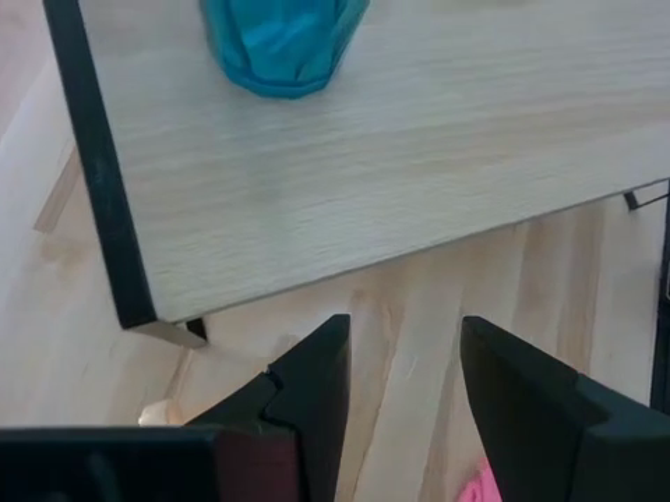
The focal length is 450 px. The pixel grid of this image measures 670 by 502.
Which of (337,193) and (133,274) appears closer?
(133,274)

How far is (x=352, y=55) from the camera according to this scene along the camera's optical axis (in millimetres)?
218

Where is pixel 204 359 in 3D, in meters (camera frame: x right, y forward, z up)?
(-0.089, 0.315, -0.074)

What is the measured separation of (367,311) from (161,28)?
22.4cm

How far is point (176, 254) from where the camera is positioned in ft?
0.595

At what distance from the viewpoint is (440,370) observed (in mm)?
341

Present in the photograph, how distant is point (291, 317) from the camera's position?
1.088 ft

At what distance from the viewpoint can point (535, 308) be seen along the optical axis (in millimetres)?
367

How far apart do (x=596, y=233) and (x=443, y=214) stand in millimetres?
268

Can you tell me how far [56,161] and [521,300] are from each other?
367mm

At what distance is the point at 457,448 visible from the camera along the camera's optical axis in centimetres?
32.9

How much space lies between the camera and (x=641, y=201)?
413mm

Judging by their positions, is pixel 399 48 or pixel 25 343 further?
pixel 25 343

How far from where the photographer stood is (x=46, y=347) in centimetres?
30.0

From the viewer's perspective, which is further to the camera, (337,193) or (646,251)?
(646,251)

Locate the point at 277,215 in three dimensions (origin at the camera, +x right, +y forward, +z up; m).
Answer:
(-0.024, 0.192, 0.015)

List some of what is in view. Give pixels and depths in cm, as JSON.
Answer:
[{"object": "shelf", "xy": [447, 140], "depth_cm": 21.6}, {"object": "tumbler", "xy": [282, 41], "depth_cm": 18.6}]

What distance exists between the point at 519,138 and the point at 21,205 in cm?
32.0
